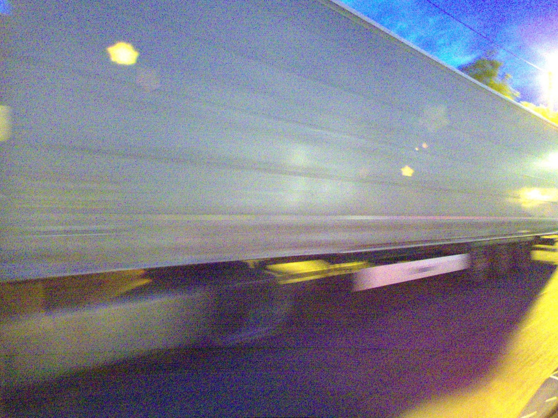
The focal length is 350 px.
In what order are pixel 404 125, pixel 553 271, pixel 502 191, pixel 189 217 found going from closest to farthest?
1. pixel 189 217
2. pixel 404 125
3. pixel 502 191
4. pixel 553 271

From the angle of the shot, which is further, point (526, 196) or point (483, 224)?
point (526, 196)

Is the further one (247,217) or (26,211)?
(247,217)

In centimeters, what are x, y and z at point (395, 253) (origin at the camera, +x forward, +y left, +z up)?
(600, -202, -75)

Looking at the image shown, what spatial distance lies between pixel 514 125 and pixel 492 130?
122 centimetres

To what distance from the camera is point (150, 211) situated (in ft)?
9.27

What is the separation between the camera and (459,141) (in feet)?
20.6

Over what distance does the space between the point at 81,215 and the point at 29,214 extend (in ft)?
1.01

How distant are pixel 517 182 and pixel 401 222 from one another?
480 cm

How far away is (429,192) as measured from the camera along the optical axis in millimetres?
5595

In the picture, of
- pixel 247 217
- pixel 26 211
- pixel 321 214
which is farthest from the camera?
pixel 321 214

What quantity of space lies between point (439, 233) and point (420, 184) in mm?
983

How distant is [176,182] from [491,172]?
6.68 metres

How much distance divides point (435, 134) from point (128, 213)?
5.01 meters

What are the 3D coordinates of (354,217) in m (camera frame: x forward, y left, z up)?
(4.40, -0.97, -0.11)

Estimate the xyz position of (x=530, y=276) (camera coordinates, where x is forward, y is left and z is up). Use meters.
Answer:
(7.74, -5.66, -1.45)

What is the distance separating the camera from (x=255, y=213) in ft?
11.5

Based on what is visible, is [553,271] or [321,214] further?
[553,271]

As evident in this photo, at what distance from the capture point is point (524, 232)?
8.28 m

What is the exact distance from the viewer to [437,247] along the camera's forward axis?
6.96 metres

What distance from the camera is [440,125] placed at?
231 inches

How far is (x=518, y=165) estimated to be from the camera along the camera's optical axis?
7911mm

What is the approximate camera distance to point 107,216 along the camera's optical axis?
2.63 m
